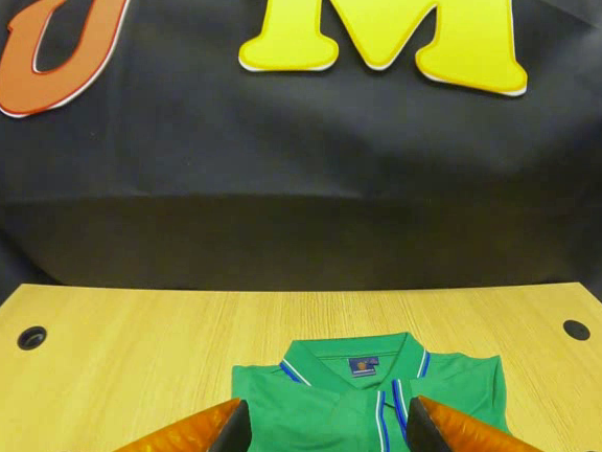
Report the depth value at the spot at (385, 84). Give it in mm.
345 mm
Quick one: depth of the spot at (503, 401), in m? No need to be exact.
0.26 m
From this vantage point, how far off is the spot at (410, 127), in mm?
366 mm
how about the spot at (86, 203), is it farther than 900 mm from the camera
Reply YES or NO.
NO
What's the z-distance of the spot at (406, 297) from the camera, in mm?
470 mm
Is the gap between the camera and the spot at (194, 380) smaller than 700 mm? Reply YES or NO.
YES
